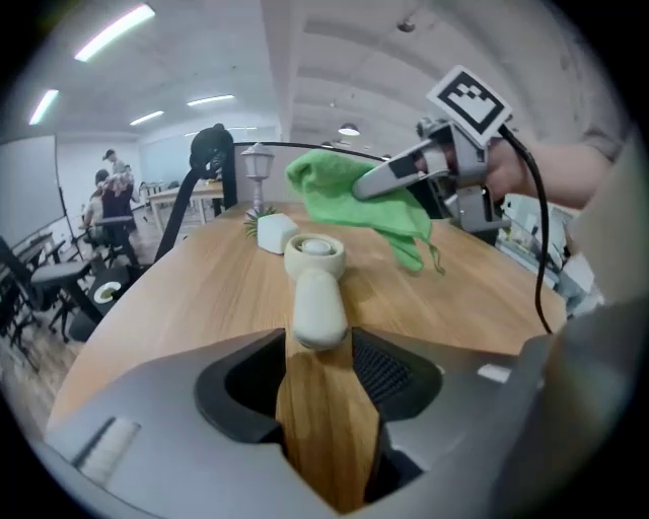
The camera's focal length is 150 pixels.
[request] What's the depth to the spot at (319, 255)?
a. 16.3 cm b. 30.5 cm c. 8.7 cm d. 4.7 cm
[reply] a. 16.3 cm
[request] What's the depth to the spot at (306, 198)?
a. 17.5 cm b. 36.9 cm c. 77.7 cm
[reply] a. 17.5 cm
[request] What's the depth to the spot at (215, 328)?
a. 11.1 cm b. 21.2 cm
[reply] a. 11.1 cm
